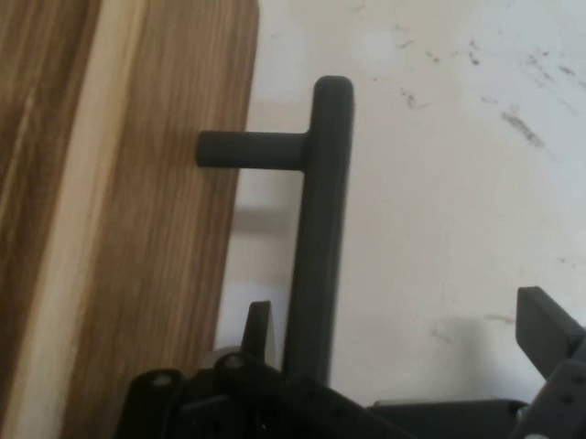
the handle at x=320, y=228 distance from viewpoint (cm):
18
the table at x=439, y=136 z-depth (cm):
26
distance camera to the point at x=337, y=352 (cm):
24
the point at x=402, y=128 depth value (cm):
26
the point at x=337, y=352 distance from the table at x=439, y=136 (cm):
11
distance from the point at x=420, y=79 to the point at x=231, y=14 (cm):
9
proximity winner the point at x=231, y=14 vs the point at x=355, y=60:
point at x=231, y=14
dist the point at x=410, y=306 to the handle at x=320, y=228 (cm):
8
